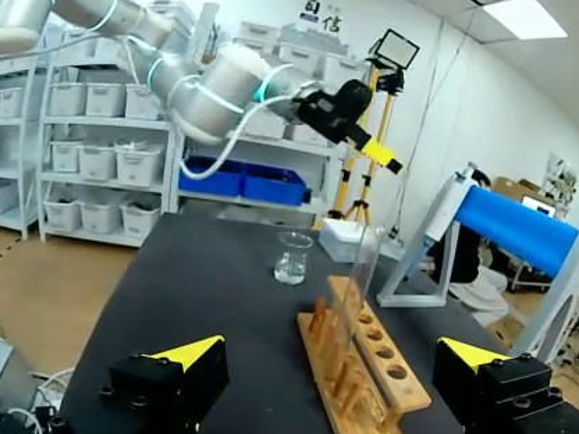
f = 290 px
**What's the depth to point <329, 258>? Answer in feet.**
approx. 2.3 ft

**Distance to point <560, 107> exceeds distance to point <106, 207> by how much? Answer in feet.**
approx. 2.8 ft

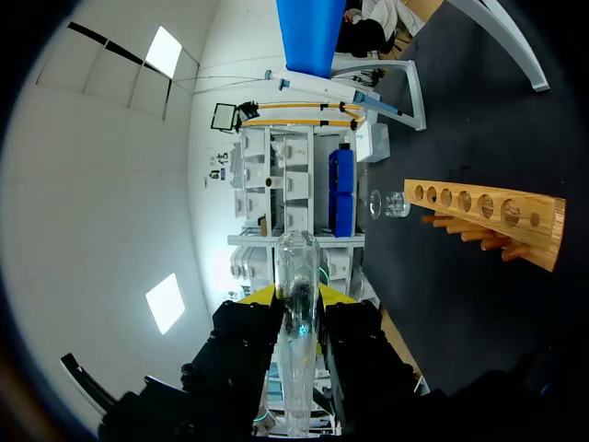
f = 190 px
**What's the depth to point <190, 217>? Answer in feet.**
approx. 8.2 ft

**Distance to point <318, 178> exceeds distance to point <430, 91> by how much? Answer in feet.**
approx. 6.9 ft

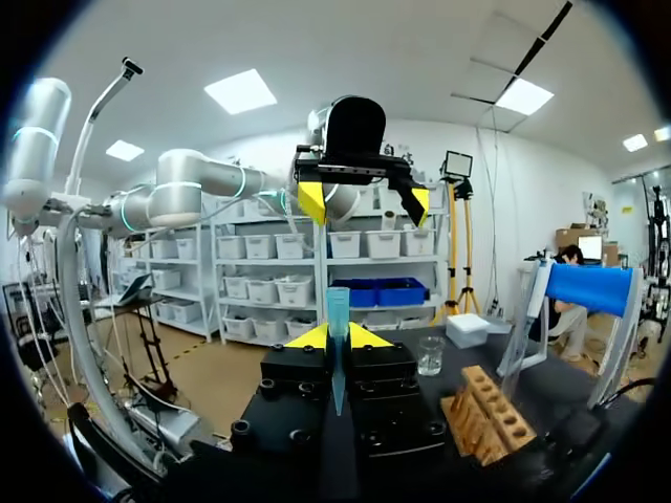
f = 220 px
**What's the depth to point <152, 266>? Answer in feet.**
approx. 8.0 ft

